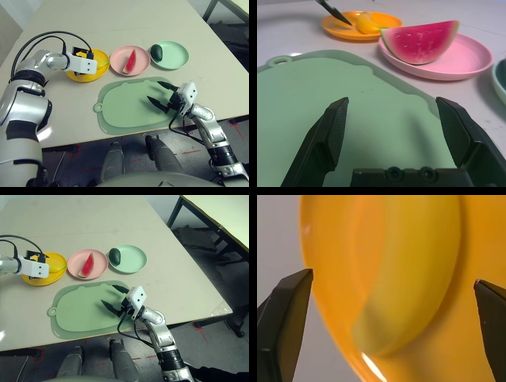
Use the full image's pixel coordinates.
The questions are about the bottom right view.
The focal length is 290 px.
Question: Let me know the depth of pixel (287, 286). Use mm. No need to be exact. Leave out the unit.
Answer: 104

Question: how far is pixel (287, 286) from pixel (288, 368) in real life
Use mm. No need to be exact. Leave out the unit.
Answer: 29

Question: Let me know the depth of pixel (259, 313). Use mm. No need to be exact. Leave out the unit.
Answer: 91

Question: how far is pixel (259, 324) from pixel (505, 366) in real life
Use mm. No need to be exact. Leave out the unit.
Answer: 83

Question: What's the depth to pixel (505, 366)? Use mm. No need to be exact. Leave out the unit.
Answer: 103

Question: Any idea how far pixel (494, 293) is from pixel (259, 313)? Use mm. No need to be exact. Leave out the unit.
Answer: 84

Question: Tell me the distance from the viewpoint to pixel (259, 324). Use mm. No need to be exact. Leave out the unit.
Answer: 88

